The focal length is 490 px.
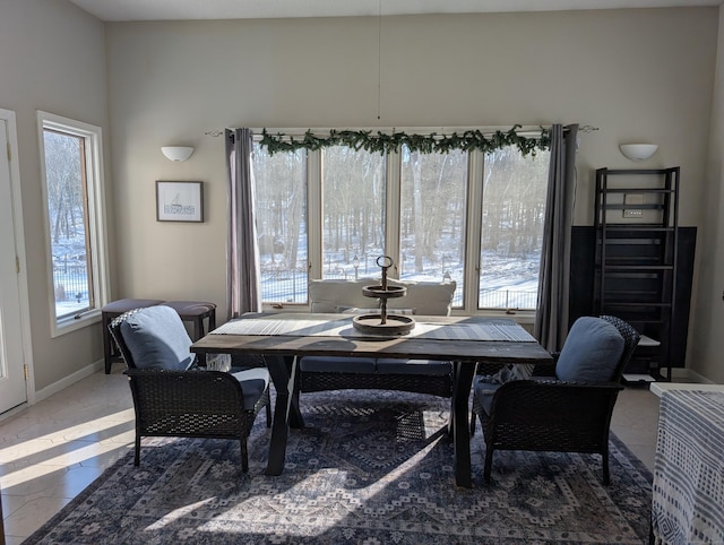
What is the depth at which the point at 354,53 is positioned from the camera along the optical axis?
4.49 m

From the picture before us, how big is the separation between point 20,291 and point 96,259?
101cm

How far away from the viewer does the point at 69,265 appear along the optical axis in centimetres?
432

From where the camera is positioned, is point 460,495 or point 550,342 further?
point 550,342

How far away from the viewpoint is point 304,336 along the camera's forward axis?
294cm

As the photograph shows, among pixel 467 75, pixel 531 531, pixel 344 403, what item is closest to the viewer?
pixel 531 531

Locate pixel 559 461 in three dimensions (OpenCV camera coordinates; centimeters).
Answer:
(116, 112, 292)

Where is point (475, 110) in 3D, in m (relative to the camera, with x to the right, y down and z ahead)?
(1.02, -1.46, 4.46)

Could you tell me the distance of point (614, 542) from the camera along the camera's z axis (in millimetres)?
2219

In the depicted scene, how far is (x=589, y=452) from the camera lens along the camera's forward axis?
2.66 metres

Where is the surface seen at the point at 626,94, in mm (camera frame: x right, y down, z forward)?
(2316, -1562, 4340)

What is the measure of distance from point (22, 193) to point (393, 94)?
3109 millimetres

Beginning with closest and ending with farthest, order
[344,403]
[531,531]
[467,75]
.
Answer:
[531,531], [344,403], [467,75]

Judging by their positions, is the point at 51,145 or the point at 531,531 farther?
the point at 51,145

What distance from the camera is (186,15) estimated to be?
445cm

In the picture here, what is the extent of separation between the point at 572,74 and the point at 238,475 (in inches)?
164

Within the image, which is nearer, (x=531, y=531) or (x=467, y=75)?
(x=531, y=531)

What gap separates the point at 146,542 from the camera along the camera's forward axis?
2199 millimetres

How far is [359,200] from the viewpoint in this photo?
4676mm

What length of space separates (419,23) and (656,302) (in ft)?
10.8

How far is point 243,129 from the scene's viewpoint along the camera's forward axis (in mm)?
4461

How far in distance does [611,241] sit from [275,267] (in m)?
3.10

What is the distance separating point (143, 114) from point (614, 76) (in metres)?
4.32
